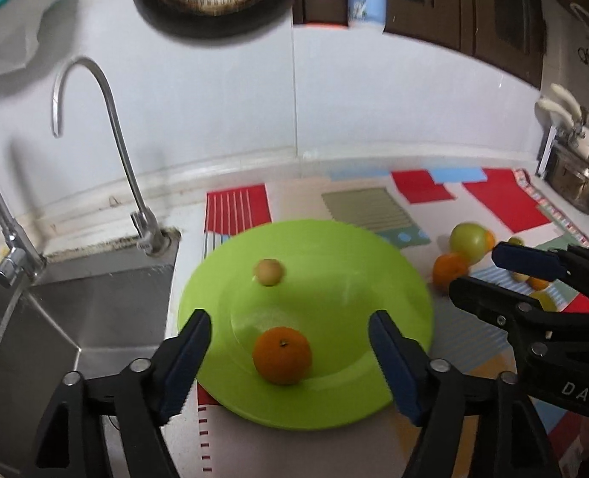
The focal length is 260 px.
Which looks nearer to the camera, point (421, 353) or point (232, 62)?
point (421, 353)

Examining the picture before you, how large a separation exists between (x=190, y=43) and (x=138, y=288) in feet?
1.11

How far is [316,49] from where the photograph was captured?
0.29m

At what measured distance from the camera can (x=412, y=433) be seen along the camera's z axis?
0.446 feet

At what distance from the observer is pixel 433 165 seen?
0.43m

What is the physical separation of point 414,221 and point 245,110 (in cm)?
28.3

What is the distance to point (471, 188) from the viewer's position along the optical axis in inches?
15.98

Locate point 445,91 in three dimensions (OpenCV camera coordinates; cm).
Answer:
(27.1, -26.7, 36.0)

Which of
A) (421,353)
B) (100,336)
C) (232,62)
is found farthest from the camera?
(100,336)

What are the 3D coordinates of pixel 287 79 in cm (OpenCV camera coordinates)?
(-0.9, -22.4, 31.8)

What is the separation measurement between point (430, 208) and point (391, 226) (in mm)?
92

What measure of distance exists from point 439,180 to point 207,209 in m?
0.39

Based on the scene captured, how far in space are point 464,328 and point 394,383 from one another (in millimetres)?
178

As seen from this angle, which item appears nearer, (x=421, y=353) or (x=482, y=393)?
(x=482, y=393)

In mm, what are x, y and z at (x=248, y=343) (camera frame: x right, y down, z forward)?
(-37, 85, 200)

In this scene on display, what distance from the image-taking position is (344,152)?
0.41 metres

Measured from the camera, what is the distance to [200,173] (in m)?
0.37

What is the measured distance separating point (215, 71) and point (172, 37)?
0.273 feet

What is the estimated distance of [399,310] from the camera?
0.21m

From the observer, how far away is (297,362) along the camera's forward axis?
159mm

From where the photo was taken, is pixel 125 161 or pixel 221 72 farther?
pixel 221 72

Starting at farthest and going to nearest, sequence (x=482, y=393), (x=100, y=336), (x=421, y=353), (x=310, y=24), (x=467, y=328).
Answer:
(x=100, y=336) → (x=310, y=24) → (x=467, y=328) → (x=421, y=353) → (x=482, y=393)

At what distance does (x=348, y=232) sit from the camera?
0.942ft
